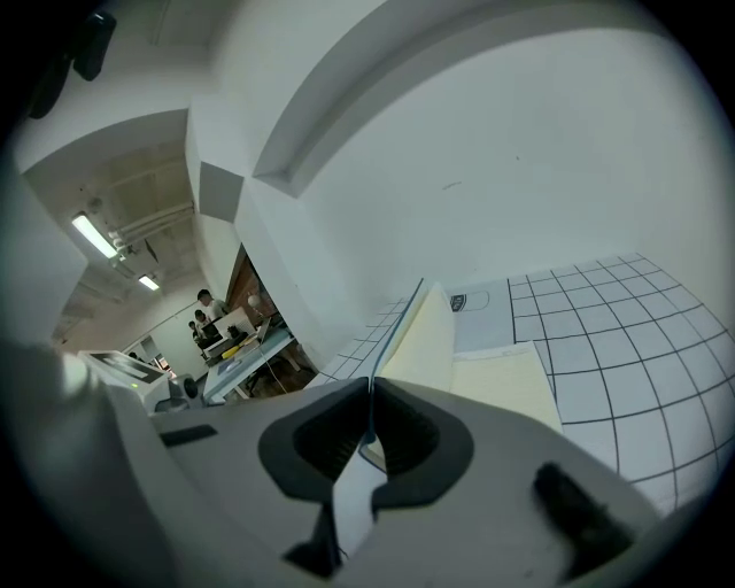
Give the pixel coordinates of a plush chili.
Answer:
I can't spot any plush chili.
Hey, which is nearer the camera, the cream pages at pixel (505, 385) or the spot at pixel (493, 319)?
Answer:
The cream pages at pixel (505, 385)
